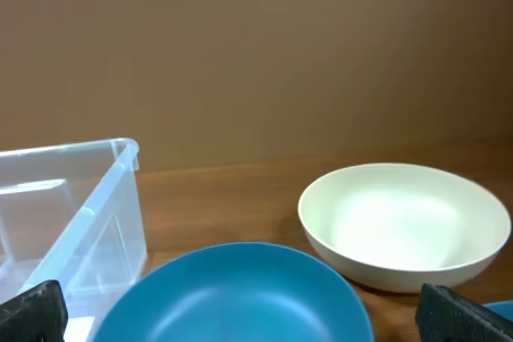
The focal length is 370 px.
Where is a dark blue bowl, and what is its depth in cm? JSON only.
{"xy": [245, 307], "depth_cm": 33.2}
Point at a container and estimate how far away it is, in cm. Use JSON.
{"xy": [16, 218], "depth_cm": 42.3}
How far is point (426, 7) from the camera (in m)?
0.536
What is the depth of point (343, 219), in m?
0.443
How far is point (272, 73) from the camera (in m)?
0.576
